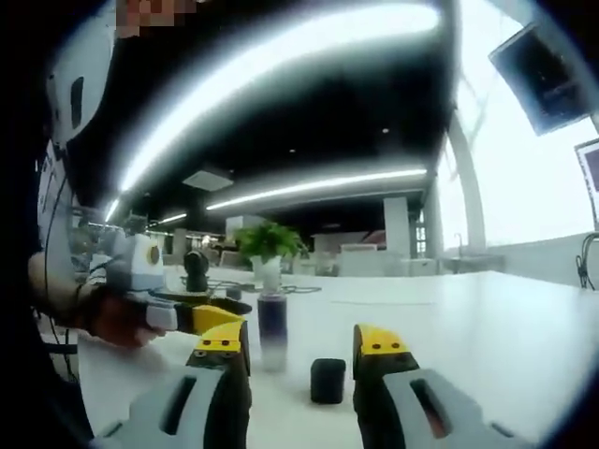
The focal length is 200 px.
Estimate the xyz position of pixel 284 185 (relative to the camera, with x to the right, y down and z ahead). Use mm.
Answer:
(-531, -979, 4189)

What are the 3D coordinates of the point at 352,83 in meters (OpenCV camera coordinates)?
(0.482, -1.630, 1.709)

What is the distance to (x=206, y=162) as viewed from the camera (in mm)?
3132

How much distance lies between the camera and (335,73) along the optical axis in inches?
62.40

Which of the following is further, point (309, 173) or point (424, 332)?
point (309, 173)

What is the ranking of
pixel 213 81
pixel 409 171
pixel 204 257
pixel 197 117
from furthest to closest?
1. pixel 409 171
2. pixel 197 117
3. pixel 213 81
4. pixel 204 257

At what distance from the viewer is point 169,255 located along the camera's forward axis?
14.655 feet

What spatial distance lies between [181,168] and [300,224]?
10.434 ft

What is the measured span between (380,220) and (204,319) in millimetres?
4933

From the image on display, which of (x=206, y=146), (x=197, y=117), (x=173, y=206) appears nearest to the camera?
(x=197, y=117)

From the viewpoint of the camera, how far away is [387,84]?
1.659m

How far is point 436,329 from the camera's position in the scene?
0.244 meters

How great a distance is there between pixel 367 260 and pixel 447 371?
1643mm

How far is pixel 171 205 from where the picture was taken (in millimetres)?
4599

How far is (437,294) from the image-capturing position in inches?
18.82

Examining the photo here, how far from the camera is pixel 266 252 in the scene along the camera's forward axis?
92.9cm

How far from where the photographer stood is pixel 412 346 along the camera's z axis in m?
0.210

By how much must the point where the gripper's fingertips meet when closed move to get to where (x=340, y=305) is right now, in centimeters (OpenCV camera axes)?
(7.0, 13.7, 35.5)

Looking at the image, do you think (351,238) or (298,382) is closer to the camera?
(298,382)

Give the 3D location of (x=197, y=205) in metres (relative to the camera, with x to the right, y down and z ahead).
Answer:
(-3.030, -0.703, 4.797)

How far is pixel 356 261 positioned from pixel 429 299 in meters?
1.349

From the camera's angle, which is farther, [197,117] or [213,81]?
[197,117]

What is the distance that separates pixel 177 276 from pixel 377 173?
3.536m

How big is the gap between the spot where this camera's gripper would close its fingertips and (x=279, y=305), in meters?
0.080

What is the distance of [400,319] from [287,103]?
8.088 ft

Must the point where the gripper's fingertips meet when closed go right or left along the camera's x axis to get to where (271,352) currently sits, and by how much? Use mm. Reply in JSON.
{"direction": "left", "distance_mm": 51}

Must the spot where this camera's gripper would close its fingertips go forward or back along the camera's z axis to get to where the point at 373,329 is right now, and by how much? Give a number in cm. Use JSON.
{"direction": "back", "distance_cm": 3.7}
